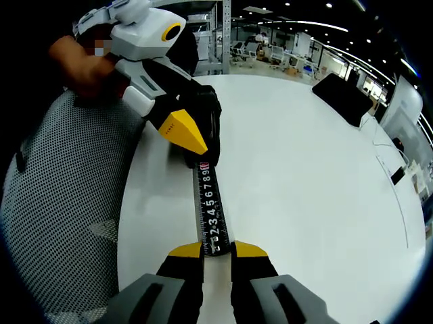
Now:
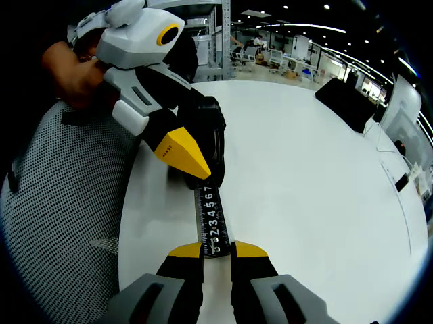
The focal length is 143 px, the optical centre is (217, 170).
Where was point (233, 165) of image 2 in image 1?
[229, 149]
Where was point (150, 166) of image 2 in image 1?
[152, 150]
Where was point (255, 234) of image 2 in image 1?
[249, 211]
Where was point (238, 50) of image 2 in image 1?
[239, 46]
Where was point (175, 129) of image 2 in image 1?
[177, 111]
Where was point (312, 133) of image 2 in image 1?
[307, 124]
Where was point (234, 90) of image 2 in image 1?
[233, 83]
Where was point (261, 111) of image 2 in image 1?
[258, 103]
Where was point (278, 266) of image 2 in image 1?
[271, 243]
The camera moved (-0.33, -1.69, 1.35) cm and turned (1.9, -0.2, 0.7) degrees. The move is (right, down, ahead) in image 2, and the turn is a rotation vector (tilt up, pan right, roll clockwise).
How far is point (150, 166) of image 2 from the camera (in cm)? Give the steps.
Same point in image 1: (152, 150)
Lens distortion: too large to triangulate
Depth by eye: about 19.0 cm
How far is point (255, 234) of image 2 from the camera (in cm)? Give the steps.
Same point in image 1: (249, 211)
Lens distortion: too large to triangulate
Depth by eye: about 13.2 cm
